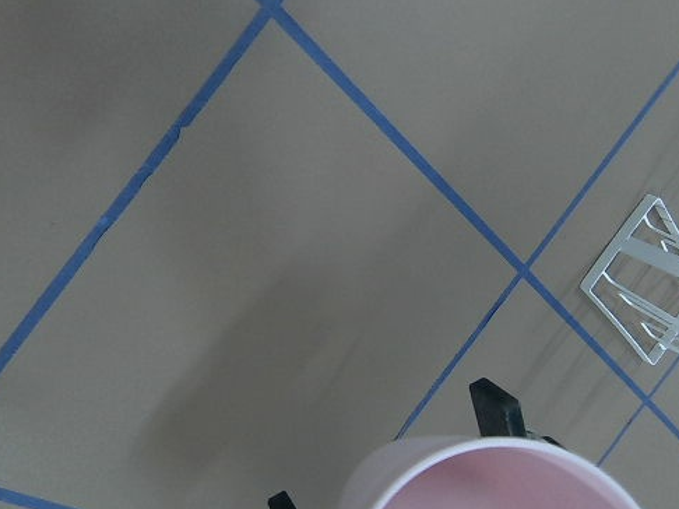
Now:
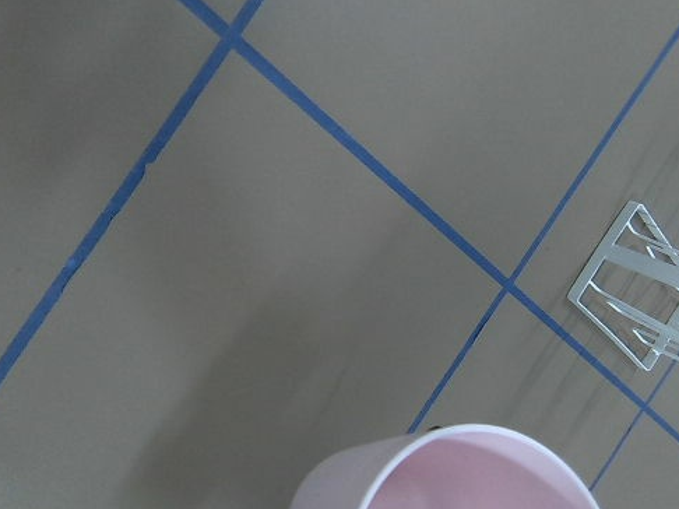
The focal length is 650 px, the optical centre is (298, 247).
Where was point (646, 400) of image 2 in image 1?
[648, 394]
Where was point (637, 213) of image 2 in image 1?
[654, 207]
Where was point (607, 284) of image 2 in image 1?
[619, 276]
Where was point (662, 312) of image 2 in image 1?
[672, 307]
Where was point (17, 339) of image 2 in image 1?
[47, 292]
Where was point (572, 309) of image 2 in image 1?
[583, 299]
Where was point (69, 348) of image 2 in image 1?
[95, 305]
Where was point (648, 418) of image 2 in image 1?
[649, 412]
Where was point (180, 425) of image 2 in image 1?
[198, 388]
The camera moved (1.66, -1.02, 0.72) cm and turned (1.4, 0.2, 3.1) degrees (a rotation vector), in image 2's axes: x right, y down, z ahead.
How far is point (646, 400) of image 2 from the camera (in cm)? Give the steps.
Same point in image 1: (648, 394)
Lens distortion: small
Without the rotation = (648, 394) rotated by (-1.4, -0.2, -3.1) degrees = (655, 391)
Parallax in x = 655 − 646 = 9 px, too small to triangulate
Depth by eye ≈ 89.9 cm
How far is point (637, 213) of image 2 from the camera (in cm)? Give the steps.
Same point in image 1: (654, 207)
Lens distortion: small
Without the rotation = (654, 207) rotated by (-1.4, -0.2, -3.1) degrees = (648, 204)
Parallax in x = 648 − 637 = 11 px
Pixels from centre = 648 − 298 = 350 px
Depth = (focal length × move right − pixels from centre × move ahead) / parallax = (650 × 1.66 − 350 × 0.72) / 11 = (1079 − 252) / 11 = 827 / 11 = 75.2 cm
